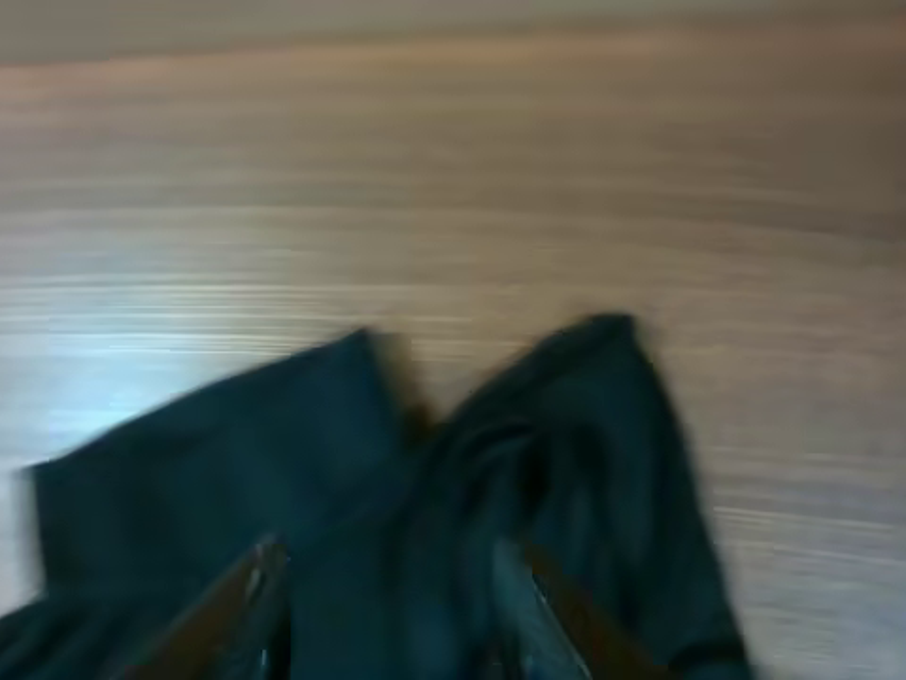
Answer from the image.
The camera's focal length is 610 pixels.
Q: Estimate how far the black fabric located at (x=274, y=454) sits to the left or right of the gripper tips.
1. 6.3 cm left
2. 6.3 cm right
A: 1
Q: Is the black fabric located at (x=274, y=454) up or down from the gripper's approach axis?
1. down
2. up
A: 1
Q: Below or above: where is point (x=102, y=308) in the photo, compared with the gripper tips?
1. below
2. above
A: 2
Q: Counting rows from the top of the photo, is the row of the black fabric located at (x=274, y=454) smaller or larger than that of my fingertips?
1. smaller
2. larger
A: 1
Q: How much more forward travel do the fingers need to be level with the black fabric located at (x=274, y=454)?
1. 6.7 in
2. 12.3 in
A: 1
